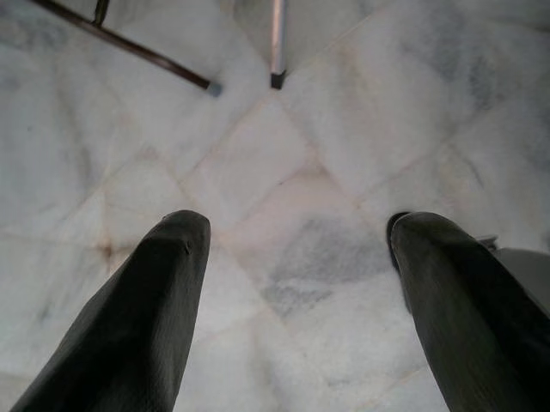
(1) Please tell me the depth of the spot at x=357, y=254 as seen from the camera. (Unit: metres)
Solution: Maybe 0.646 metres.
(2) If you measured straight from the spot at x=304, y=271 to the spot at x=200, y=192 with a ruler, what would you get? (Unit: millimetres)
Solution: Looks like 256 millimetres.
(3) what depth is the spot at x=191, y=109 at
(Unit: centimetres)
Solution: The depth is 69.5 centimetres.
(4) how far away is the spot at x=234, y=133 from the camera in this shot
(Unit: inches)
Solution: Around 26.8 inches.
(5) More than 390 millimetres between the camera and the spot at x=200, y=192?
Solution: Yep.
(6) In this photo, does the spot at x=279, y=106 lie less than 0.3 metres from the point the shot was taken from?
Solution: Nope.
